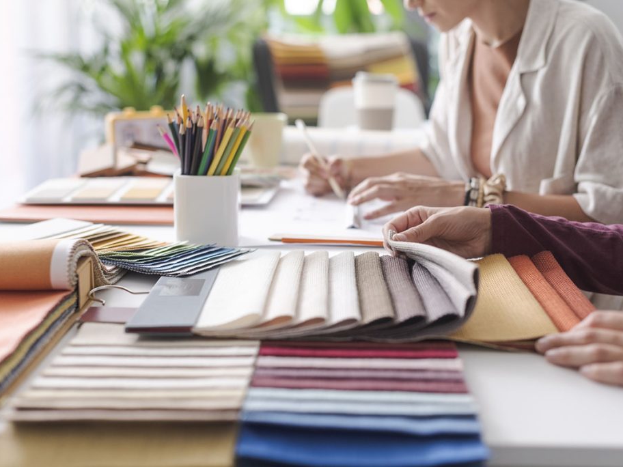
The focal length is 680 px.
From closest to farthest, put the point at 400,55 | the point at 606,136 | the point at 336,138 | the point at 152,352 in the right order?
1. the point at 152,352
2. the point at 606,136
3. the point at 336,138
4. the point at 400,55

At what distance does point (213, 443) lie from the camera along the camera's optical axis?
0.45 meters

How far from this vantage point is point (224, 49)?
378 cm

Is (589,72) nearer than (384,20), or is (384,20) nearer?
(589,72)

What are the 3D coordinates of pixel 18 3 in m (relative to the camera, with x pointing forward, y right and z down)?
(3.37, -1.47, -1.15)

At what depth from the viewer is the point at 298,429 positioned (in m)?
0.46

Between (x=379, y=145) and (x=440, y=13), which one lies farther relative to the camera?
(x=379, y=145)

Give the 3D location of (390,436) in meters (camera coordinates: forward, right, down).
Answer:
(0.46, 0.05, 0.14)

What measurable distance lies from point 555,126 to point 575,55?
133 mm

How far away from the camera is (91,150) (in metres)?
1.55

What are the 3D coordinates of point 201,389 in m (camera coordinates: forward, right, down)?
(0.50, -0.08, 0.11)

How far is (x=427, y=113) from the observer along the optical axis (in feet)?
11.0

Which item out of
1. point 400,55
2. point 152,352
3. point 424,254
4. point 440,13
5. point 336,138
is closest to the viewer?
point 152,352

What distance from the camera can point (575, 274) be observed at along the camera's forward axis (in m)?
0.82

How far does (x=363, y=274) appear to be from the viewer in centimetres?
72

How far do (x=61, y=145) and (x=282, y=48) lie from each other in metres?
1.34

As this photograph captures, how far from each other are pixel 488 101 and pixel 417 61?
2.05 meters

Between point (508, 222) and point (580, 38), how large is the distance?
55 centimetres

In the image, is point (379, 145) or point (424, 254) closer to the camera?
point (424, 254)

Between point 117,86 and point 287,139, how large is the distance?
5.66 feet

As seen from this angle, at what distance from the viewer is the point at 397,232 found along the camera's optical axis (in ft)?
2.73

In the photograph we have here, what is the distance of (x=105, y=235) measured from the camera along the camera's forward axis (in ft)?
2.91

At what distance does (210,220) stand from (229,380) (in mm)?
436
